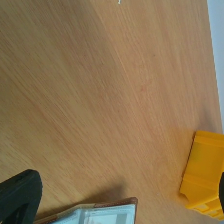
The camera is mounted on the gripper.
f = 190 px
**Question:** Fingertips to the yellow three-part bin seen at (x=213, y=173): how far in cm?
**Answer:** 33.5 centimetres.

